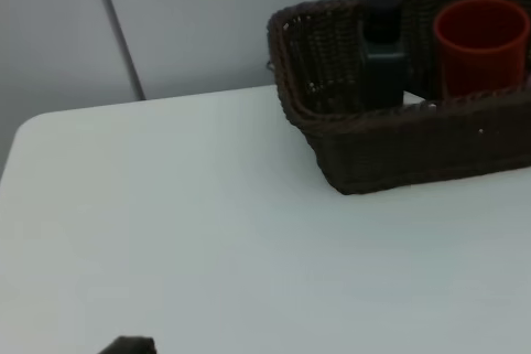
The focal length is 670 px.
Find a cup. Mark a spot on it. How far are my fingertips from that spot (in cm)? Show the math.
Where the fingertips would meet: at (364, 353), depth ~ 12.4 cm
Cup: at (480, 32), depth ~ 62.0 cm
Forward = object depth - fingertip depth = 62.0 - 12.4 = 49.6 cm
Right of the fingertips ~ 12.1 cm
Down from the fingertips ~ -17.6 cm
Distance = sqrt(forward**2 + right**2 + down**2) = sqrt(49.6**2 + 12.1**2 + (-17.6)**2) = 54.0 cm
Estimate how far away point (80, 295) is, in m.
0.52
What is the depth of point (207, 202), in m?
0.59
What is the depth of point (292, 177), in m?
0.61
